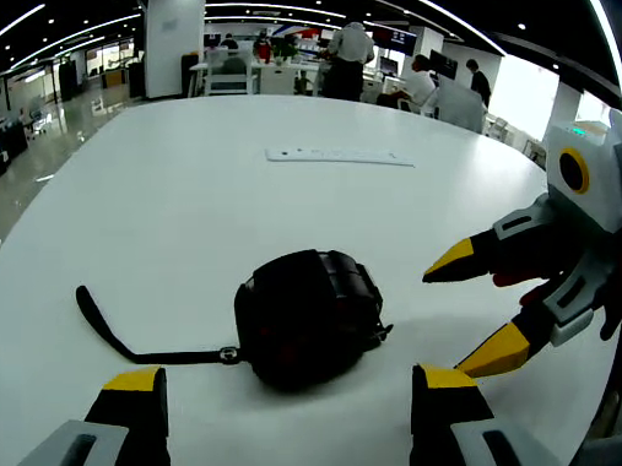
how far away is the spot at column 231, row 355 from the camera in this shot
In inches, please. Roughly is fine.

~6 inches.

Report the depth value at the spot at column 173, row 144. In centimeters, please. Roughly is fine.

~43 centimeters.

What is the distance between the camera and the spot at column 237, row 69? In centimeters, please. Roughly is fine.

~233 centimeters.

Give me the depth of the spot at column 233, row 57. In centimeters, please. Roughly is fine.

~225 centimeters.

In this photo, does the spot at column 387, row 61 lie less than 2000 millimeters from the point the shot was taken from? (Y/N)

N.

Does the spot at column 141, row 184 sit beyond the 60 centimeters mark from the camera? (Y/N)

N.

